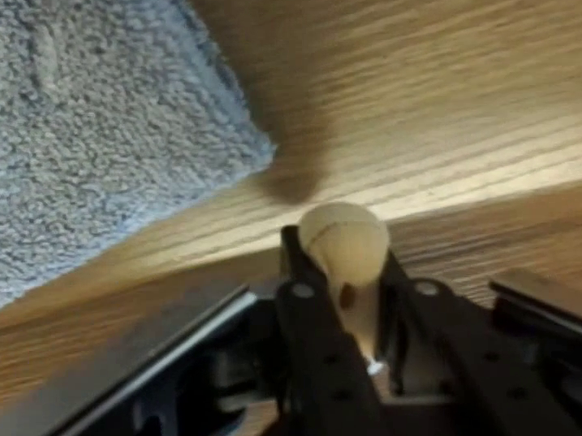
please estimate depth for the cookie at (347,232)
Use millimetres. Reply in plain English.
The cookie at (347,232) appears at a camera distance of 153 mm.
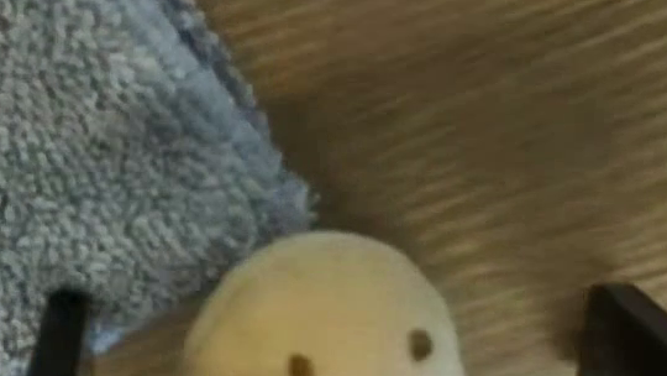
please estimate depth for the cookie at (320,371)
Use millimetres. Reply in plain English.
The cookie at (320,371) appears at a camera distance of 149 mm.
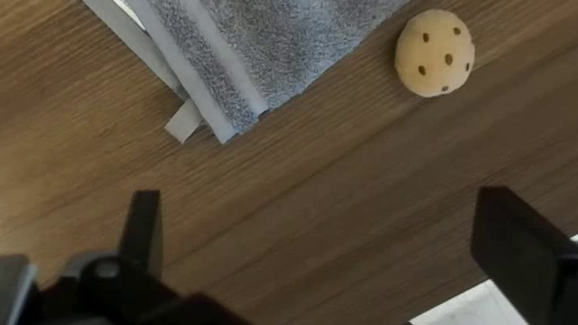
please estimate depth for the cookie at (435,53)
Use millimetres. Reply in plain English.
The cookie at (435,53) appears at a camera distance of 367 mm.
